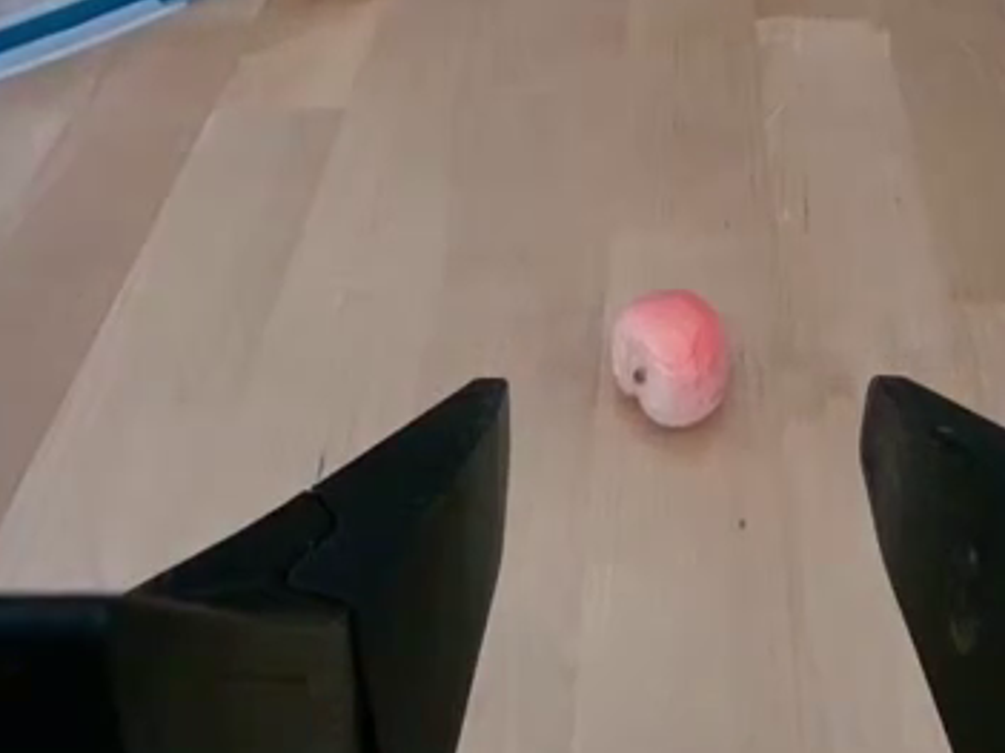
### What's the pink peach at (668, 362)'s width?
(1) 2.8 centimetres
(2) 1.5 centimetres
(1)

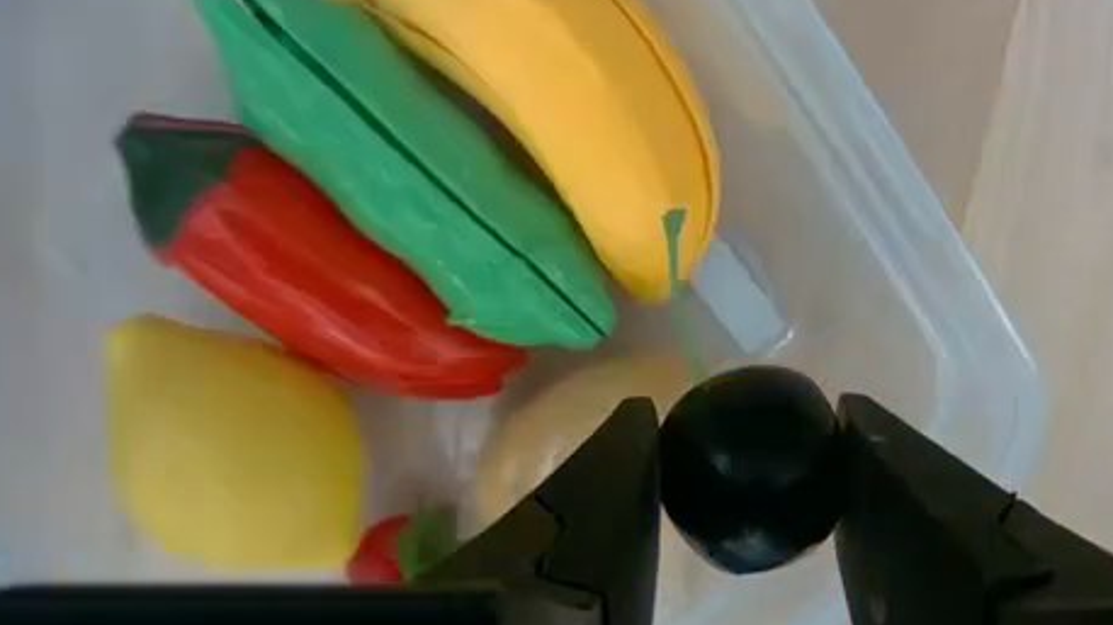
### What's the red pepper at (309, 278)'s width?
2.7 centimetres

